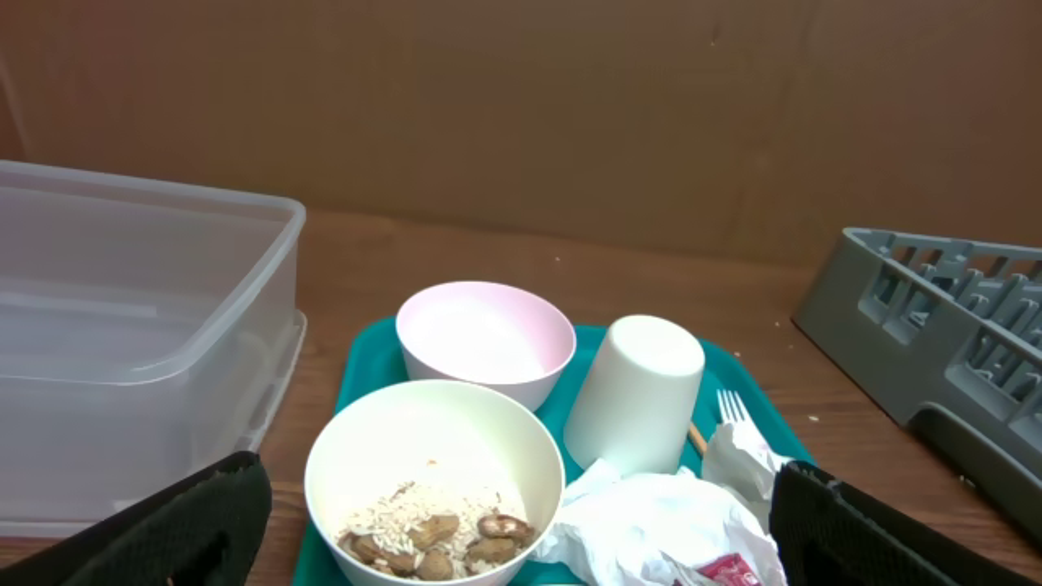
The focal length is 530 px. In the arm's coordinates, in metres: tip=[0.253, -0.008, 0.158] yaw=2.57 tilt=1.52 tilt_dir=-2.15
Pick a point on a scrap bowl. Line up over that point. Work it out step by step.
Scrap bowl: at (433, 472)
Going straight down, the gripper lands: below the image
Offset right in the image ~ -0.021 m
Offset up in the image ~ 0.133 m
Image right, in the arm's axes = (cos(yaw), sin(yaw)) = (cos(2.57), sin(2.57)) = (-0.841, 0.541)
Image up, in the arm's axes = (-sin(yaw), cos(yaw)) = (-0.541, -0.841)
Move = offset right * image right + offset up * image up = -0.021 * (-0.841, 0.541) + 0.133 * (-0.541, -0.841) = (-0.054, -0.123) m
Goal = tip + move = (0.253, -0.008) + (-0.054, -0.123) = (0.199, -0.131) m
Length of the move = sqrt((-0.054)**2 + (-0.123)**2) = 0.134 m
Lined up before the move (within 0.02 m)? 0.134 >= 0.02, so no
